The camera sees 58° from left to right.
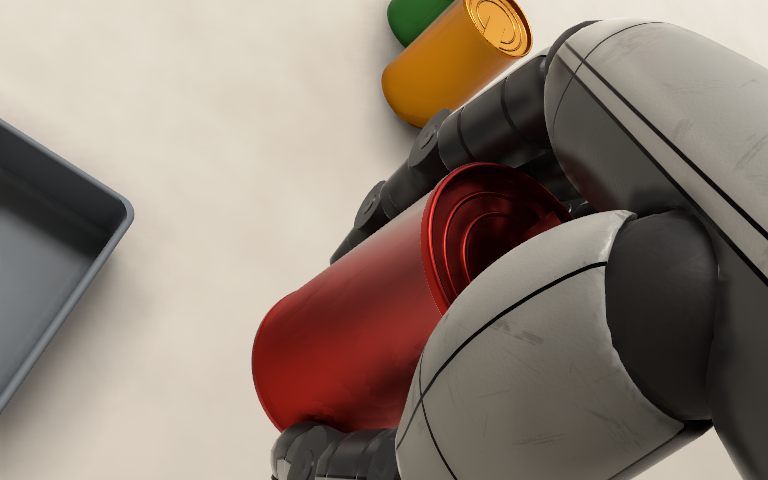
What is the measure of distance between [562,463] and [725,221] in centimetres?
4.4

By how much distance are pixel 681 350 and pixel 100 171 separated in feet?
1.13

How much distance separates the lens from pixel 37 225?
1.124ft

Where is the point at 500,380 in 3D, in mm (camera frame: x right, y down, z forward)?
(18, 22, 109)

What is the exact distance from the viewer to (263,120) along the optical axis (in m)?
0.45

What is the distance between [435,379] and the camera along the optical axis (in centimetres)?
12.1

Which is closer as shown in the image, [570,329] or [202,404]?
[570,329]

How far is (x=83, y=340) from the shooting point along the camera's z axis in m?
0.34

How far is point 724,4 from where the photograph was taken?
1.03 meters

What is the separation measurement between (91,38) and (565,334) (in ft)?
1.26

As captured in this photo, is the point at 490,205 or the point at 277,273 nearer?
the point at 490,205

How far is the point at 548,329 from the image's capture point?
0.10 metres

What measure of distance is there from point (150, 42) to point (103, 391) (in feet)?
0.70

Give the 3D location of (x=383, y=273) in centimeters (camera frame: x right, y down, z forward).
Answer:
(0.0, 0.8, 17.6)

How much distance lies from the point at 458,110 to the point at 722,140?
0.11 meters

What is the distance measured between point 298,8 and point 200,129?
14.4 cm

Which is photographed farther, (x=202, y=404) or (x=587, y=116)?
(x=202, y=404)

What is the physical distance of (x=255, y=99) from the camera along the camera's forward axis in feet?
1.50

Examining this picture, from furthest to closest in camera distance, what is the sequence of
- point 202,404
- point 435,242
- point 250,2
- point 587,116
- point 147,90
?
1. point 250,2
2. point 147,90
3. point 202,404
4. point 435,242
5. point 587,116

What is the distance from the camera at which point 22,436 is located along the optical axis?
1.012 ft

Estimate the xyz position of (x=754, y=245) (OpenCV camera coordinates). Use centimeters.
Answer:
(4.7, 0.1, 8.9)

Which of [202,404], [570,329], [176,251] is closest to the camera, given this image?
[570,329]

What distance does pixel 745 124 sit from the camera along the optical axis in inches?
4.02
